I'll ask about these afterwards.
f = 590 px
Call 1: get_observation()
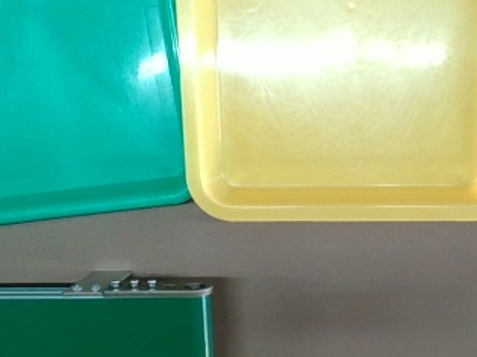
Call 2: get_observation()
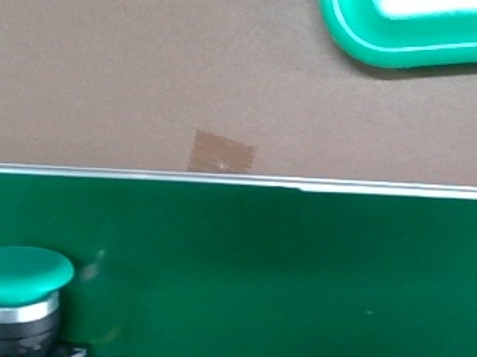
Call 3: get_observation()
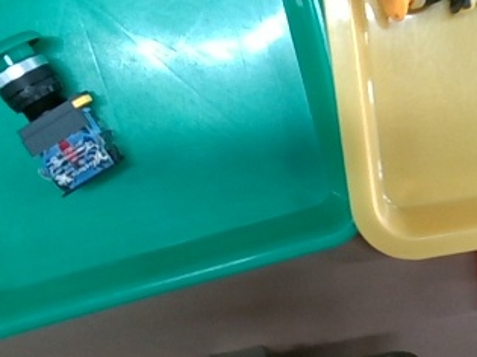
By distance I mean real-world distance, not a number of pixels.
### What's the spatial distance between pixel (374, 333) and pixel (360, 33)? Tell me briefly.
Around 7.1 inches.

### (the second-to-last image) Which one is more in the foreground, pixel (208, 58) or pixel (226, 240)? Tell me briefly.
The closer one is pixel (226, 240).

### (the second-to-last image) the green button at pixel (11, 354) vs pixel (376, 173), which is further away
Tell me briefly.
Pixel (376, 173).

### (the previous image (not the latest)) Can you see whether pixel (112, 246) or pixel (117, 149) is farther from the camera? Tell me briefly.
It would be pixel (117, 149).

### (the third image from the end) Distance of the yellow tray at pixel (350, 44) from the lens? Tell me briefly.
Depth: 18.7 inches.

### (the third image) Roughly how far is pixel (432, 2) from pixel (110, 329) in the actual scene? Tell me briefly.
~10.4 inches

